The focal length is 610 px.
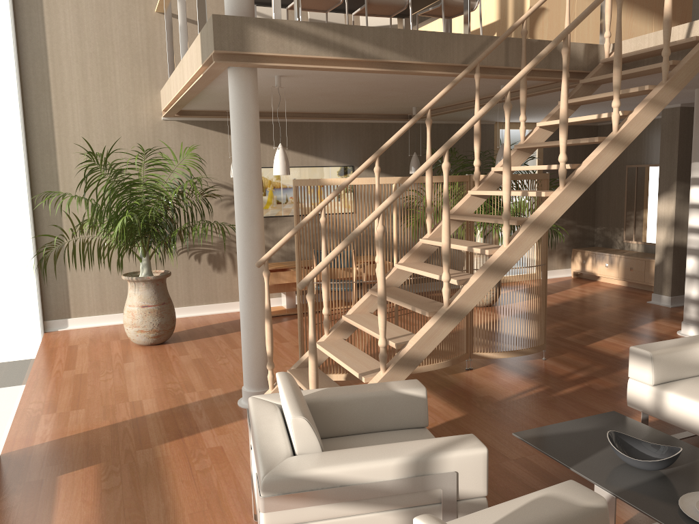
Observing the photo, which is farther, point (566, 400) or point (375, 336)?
point (566, 400)

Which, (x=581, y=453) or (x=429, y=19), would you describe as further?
(x=429, y=19)

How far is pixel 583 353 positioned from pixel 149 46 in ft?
18.8

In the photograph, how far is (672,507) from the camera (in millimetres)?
2423

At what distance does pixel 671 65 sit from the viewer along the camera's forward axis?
161 inches

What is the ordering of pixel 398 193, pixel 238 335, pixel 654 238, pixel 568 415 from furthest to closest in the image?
1. pixel 654 238
2. pixel 238 335
3. pixel 568 415
4. pixel 398 193

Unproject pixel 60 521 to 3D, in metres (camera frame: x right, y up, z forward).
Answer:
(-1.42, -1.28, 2.98)

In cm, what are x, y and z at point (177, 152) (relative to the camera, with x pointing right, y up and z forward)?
(-205, 130, 720)

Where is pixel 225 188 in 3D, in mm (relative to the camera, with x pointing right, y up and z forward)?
(-1529, 906, 7472)

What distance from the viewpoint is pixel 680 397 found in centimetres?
342

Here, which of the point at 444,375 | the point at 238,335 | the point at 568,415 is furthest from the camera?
the point at 238,335

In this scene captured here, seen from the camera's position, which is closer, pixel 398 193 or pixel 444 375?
pixel 398 193

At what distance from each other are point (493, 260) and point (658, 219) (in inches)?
190

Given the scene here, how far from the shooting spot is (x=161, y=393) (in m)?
4.76

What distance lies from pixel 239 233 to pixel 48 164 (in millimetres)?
3636

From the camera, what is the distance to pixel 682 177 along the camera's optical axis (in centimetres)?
718

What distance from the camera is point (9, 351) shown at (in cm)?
446

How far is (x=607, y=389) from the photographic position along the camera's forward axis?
4595 mm

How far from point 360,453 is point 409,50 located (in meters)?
3.11

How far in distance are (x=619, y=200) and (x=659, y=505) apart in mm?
7688

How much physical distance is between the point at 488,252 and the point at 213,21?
89.6 inches

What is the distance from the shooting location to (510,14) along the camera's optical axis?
20.4ft

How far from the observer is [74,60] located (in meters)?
6.68
